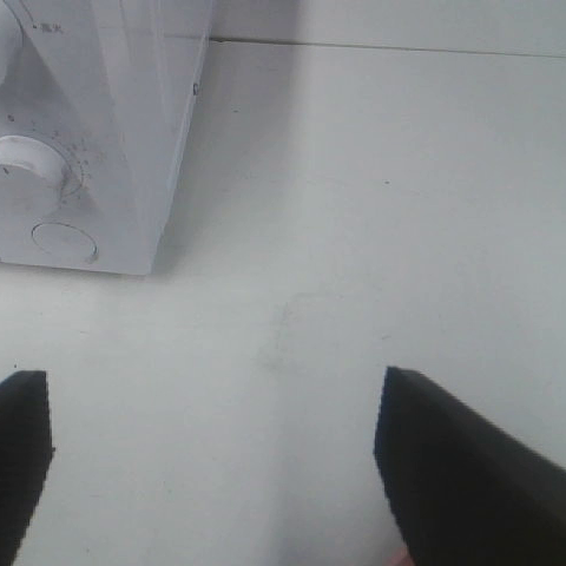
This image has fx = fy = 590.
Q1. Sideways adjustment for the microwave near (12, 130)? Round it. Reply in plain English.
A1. 8 cm left.

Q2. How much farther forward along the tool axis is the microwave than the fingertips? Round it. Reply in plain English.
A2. Looks like 16 cm.

